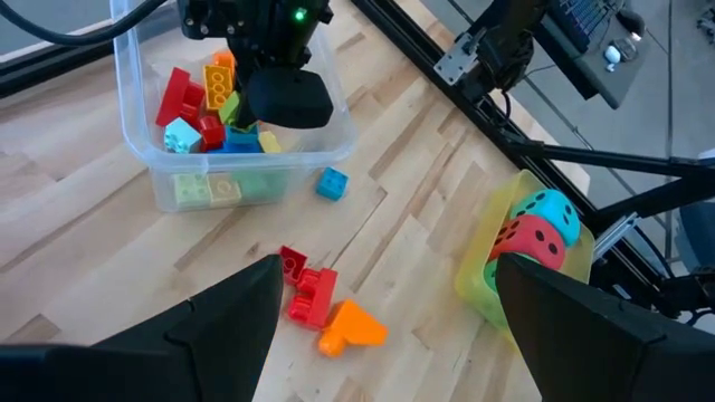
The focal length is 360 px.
Q1. Could you tell me the side and height adjustment to line the gripper up with the orange block near x=353, y=328? In cm, please.
A1. Left 1.9 centimetres, down 20.7 centimetres.

Q2. Relative to the hand, does the lime green block near x=192, y=194 fall on the left or right?
A2. Left.

Q3. Project the fingertip-to-orange block near x=353, y=328 vector onto the approach axis: how long is it? In cm, please.
A3. 22.8 centimetres.

Q4. depth of the lime green block near x=192, y=194
In cm, please.
A4. 38.1 centimetres.

